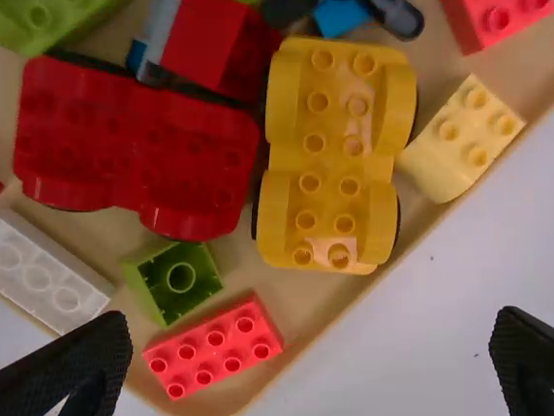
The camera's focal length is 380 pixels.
### To reach the green brick at pixel (x=173, y=281), does the pale yellow brick at pixel (x=466, y=142) need to go left or right, judging by the image?
left

### Relative to where the green brick at pixel (x=173, y=281) is in the frame, is the red brick at pixel (x=213, y=347) up or down?
down

### As seen in the frame, should the red brick at pixel (x=213, y=347) be carried up or down to reach the pale yellow brick at pixel (x=466, y=142)?
up

